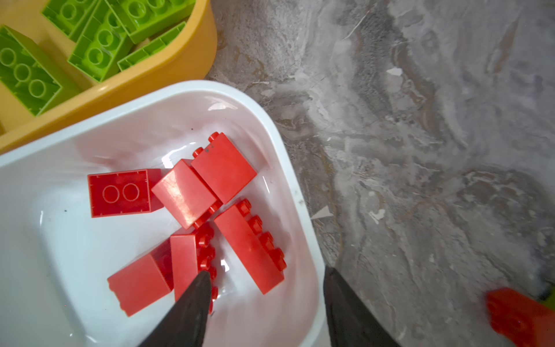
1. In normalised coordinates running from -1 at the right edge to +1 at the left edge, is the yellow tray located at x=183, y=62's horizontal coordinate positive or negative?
positive
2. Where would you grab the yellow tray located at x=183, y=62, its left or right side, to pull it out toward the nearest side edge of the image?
left
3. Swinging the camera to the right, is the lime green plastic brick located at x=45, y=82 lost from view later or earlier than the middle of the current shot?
earlier
